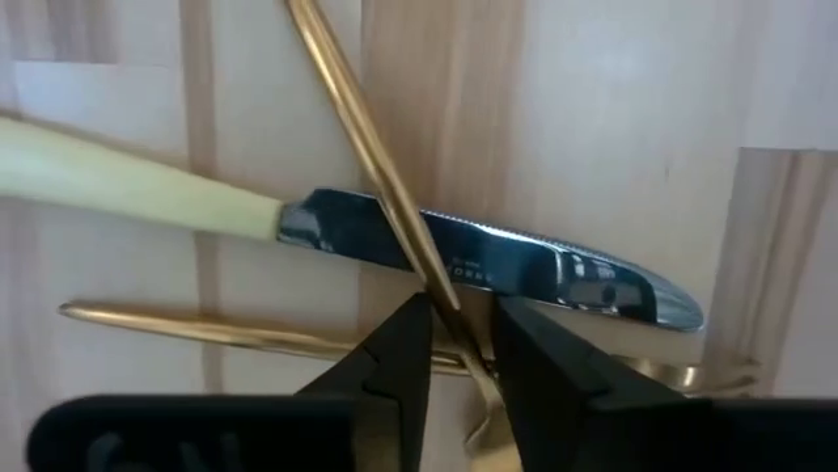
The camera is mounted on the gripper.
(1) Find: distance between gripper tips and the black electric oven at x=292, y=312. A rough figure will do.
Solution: I don't see the black electric oven anywhere in the frame.
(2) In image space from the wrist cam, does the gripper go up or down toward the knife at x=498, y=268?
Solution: up
